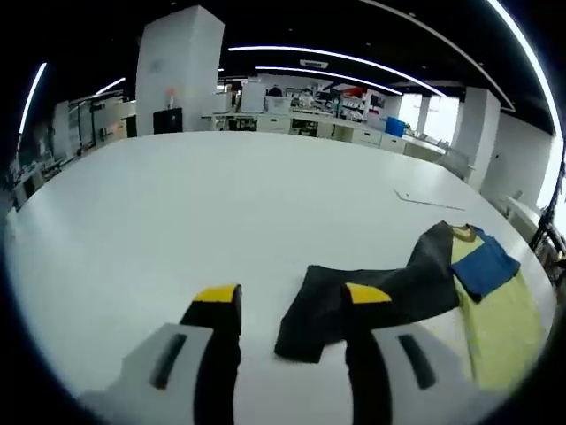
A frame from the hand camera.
Operator: Find the real distance, not the image one, between pixel <313, 224> and pixel <335, 347>.
Robot: 19.0 cm
Operator: What's the depth of pixel <165, 165> in this frame?
Robot: 48.2 cm
Operator: Pixel <188, 170> or the large white table seen at <203, 204>: which one is farther away from the camera?
Robot: pixel <188, 170>
Operator: Please estimate how far pixel <188, 170> lies from the large white table seen at <203, 204>.
Robot: 20.5 cm
Operator: How far from the camera would you say pixel <437, 118> is?
Robot: 363.4 cm
